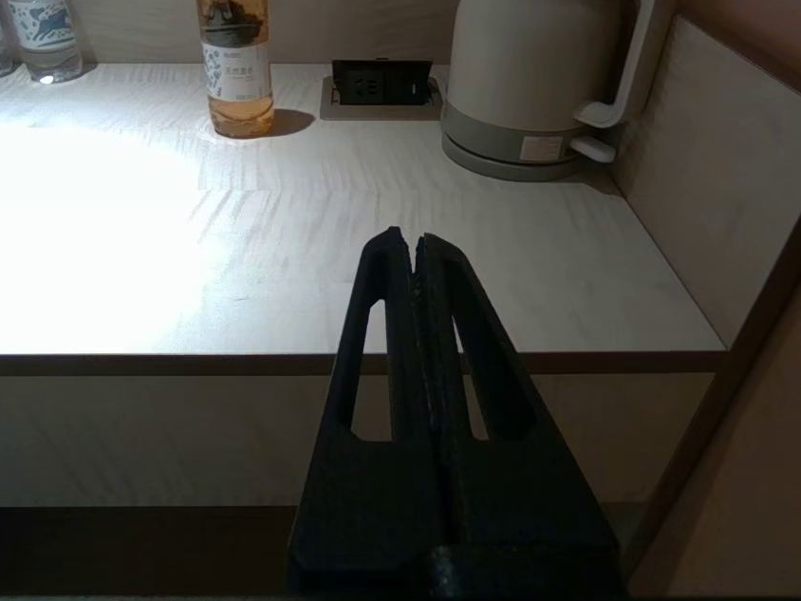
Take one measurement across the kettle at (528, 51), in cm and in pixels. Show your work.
Real span ≈ 16.9 cm
Endpoints: (453, 34), (650, 80)
Apparent span = √((650 - 453)² + (80 - 34)²) = 202 px
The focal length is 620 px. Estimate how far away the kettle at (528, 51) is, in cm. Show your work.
Depth = focal length × real span / apparent span = 620 × 16.9 / 202 = 51.9 cm
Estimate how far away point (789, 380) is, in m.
0.38
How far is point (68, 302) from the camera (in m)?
0.41
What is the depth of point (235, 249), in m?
0.47
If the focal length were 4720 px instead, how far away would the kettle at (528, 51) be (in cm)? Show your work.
Depth = focal length × real span / apparent span = 4720 × 16.9 / 202 = 394.9 cm
